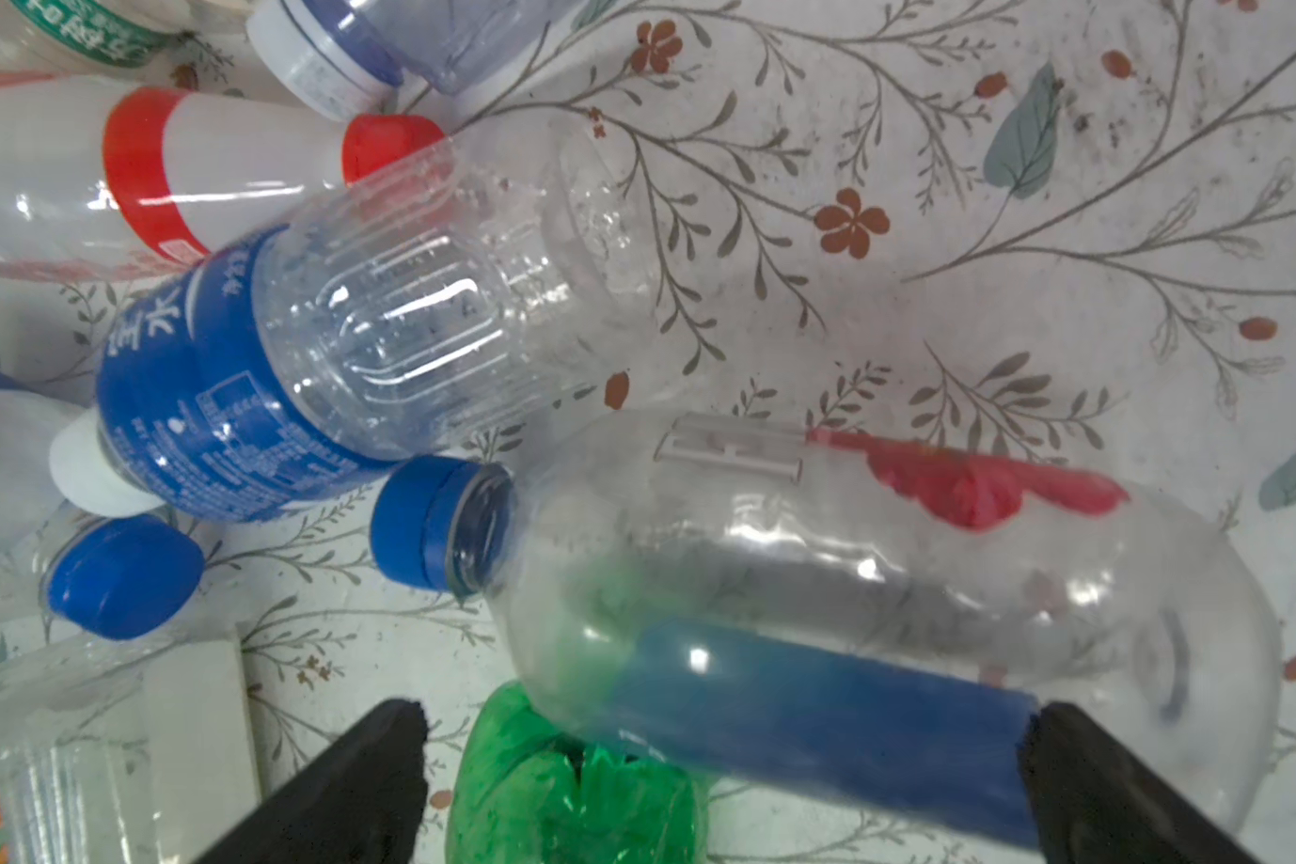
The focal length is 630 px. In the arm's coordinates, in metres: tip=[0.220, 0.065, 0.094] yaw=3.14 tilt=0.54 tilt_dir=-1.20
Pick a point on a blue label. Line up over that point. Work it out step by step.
Blue label: pixel (206, 428)
Spot straight below the gripper: (789, 583)
Offset right in the picture: about -0.120 m
Offset up in the picture: about 0.044 m
Picture right, in the arm's axes = (cos(yaw), sin(yaw)) = (cos(3.14), sin(3.14)) = (-1.000, 0.002)
Picture up, in the arm's axes = (-sin(yaw), cos(yaw)) = (-0.002, -1.000)
Move = offset right * picture right + offset up * picture up = -0.120 * (-1.000, 0.002) + 0.044 * (-0.002, -1.000) = (0.120, -0.044) m
New position = tip + move = (0.220, 0.065) + (0.120, -0.044) = (0.340, 0.021) m
Length of the move = sqrt(0.120^2 + (-0.044)^2) = 0.128 m
Lined up to begin with (within 0.02 m)? 0.128 >= 0.02, so no
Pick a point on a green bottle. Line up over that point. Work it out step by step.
Green bottle: pixel (576, 827)
Spot straight below the gripper: (789, 583)
Offset right in the picture: about -0.043 m
Offset up in the picture: about -0.041 m
Picture right, in the arm's axes = (cos(yaw), sin(yaw)) = (cos(3.14), sin(3.14)) = (-1.000, 0.002)
Picture up, in the arm's axes = (-sin(yaw), cos(yaw)) = (-0.002, -1.000)
Move = offset right * picture right + offset up * picture up = -0.043 * (-1.000, 0.002) + (-0.041) * (-0.002, -1.000) = (0.043, 0.041) m
New position = tip + move = (0.220, 0.065) + (0.043, 0.041) = (0.263, 0.106) m
Length of the move = sqrt(0.043^2 + 0.041^2) = 0.059 m
Lined up to begin with (within 0.02 m)? 0.059 >= 0.02, so no
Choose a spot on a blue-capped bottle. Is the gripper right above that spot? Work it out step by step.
Blue-capped bottle: pixel (6, 541)
Spot straight below the gripper: (789, 583)
Offset right in the picture: about -0.226 m
Offset up in the picture: about 0.012 m
Picture right, in the arm's axes = (cos(yaw), sin(yaw)) = (cos(3.14), sin(3.14)) = (-1.000, 0.002)
Picture up, in the arm's axes = (-sin(yaw), cos(yaw)) = (-0.002, -1.000)
Move = offset right * picture right + offset up * picture up = -0.226 * (-1.000, 0.002) + 0.012 * (-0.002, -1.000) = (0.226, -0.012) m
New position = tip + move = (0.220, 0.065) + (0.226, -0.012) = (0.446, 0.053) m
Length of the move = sqrt(0.226^2 + (-0.012)^2) = 0.226 m
Lined up (within 0.02 m)? 0.226 >= 0.02, so no
